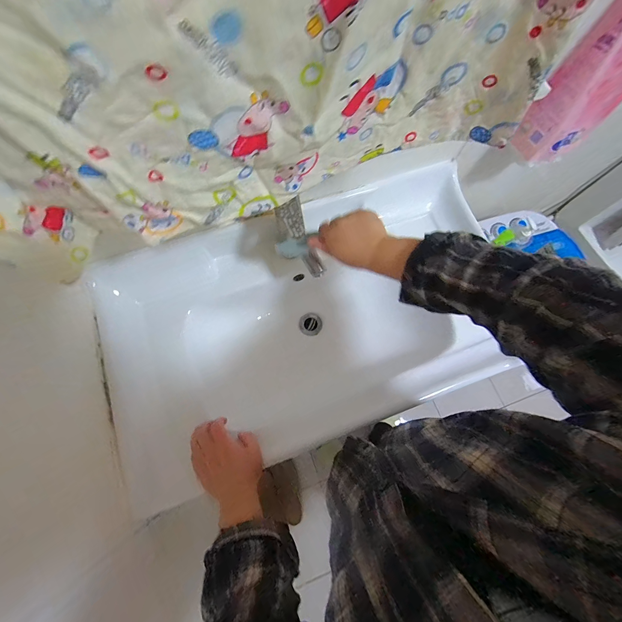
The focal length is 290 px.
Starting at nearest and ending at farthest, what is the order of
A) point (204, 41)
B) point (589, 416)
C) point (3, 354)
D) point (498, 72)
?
point (204, 41), point (589, 416), point (498, 72), point (3, 354)

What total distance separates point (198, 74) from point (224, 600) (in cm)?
48.7

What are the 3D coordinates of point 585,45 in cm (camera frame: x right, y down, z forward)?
(45.9, -44.5, 47.8)

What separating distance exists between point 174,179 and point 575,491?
40.7 cm

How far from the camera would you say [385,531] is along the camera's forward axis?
0.830 feet

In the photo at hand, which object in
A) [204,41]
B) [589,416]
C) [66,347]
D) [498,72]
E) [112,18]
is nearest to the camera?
[112,18]

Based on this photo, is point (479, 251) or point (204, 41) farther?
point (479, 251)

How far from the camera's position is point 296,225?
18.18 inches

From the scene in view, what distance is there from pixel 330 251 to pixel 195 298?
319mm

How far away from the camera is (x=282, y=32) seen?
0.668ft

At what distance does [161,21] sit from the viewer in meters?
0.18

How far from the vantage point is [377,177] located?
70.9 centimetres

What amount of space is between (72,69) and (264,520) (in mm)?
495

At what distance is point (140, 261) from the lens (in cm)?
55.1

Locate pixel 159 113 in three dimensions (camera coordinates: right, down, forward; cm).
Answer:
(-11.9, -15.6, 22.5)

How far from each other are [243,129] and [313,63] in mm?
78

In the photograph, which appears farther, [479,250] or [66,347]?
[66,347]

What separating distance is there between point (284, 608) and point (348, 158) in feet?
1.66

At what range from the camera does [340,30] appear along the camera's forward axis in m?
0.20

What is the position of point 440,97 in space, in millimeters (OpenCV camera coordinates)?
(142, -236, 313)

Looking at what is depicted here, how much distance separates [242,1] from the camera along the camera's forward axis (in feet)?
0.61

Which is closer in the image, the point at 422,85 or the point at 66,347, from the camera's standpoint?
the point at 422,85

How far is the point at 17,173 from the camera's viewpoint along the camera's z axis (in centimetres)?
23.5
